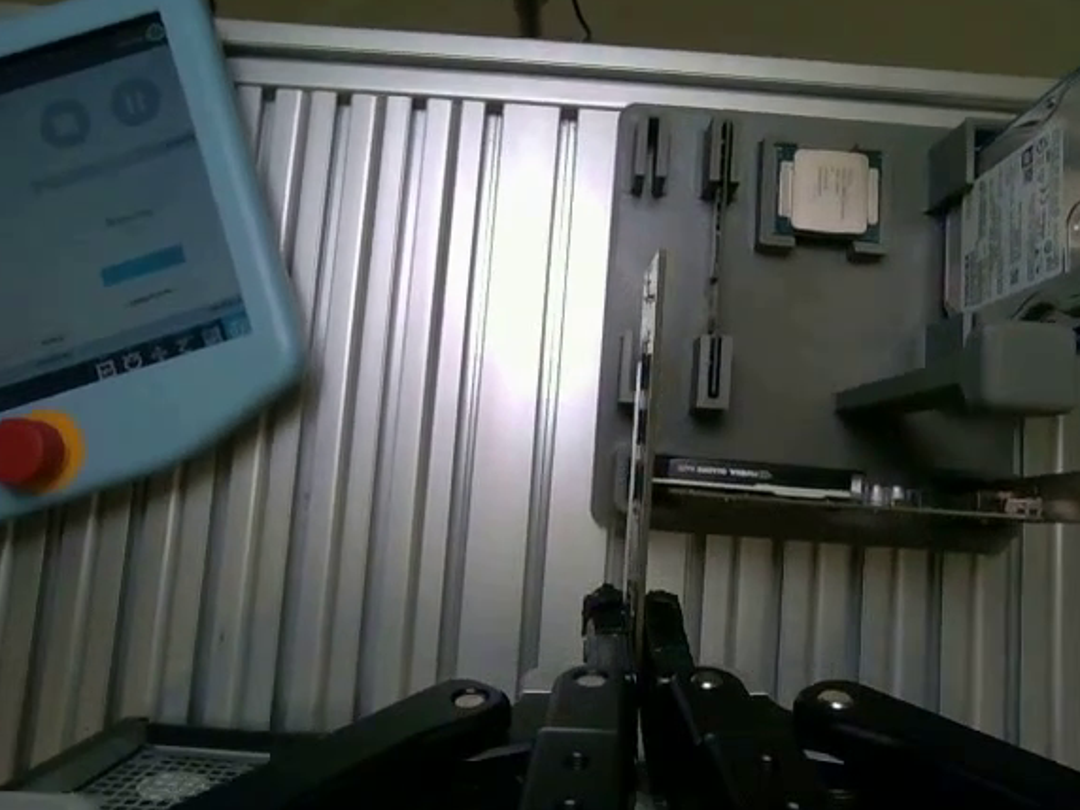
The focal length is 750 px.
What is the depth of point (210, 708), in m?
0.353
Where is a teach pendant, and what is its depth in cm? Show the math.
Position in the image: (101, 267)
Edges: (16, 15), (148, 472)
Span in pixels = √((148 - 16)² + (472 - 15)²) = 476 px
Actual span ≈ 23.0 cm
Distance = focal length × actual span / span in pixels = 750 × 23.0 / 476 = 36.2 cm
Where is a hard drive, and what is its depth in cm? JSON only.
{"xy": [1073, 193], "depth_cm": 27.0}
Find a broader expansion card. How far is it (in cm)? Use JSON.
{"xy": [875, 493], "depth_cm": 29.7}
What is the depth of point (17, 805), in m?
0.224
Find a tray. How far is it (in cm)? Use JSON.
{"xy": [799, 350], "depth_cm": 36.7}
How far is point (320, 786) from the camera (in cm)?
8.1
